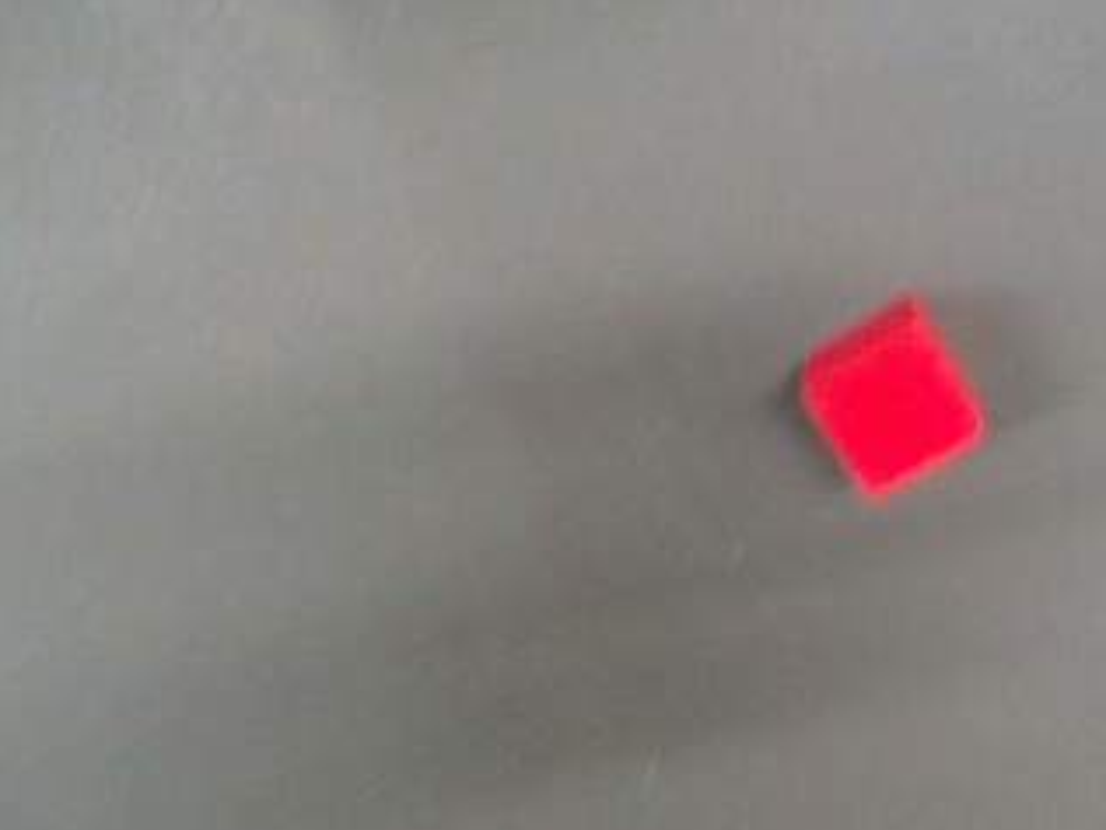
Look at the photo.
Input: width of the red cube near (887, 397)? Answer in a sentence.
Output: I'd estimate 4.0 cm.
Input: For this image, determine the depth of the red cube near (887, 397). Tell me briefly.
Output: 35.9 cm.
